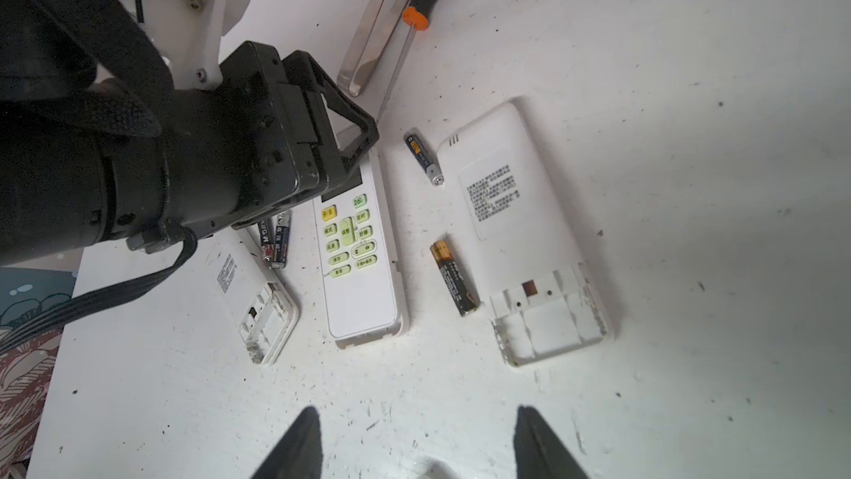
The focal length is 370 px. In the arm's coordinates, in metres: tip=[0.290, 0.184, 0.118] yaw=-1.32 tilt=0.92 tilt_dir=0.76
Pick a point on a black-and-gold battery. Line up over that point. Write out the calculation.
Black-and-gold battery: at (466, 301)
Where the gripper would land: (533, 382)
Offset right in the picture ~ -0.031 m
Offset up in the picture ~ 0.038 m
Picture right, in the arm's axes = (cos(yaw), sin(yaw)) = (cos(-1.32), sin(-1.32)) = (0.248, -0.969)
Picture up, in the arm's axes = (-sin(yaw), cos(yaw)) = (0.969, 0.248)
Move = offset right * picture right + offset up * picture up = -0.031 * (0.248, -0.969) + 0.038 * (0.969, 0.248) = (0.029, 0.039) m
Target = tip + move = (0.290, 0.184) + (0.029, 0.039) = (0.319, 0.223) m
Length of the move = sqrt(0.029**2 + 0.039**2) = 0.049 m
Lined up before moving (within 0.02 m)? 0.049 >= 0.02, so no
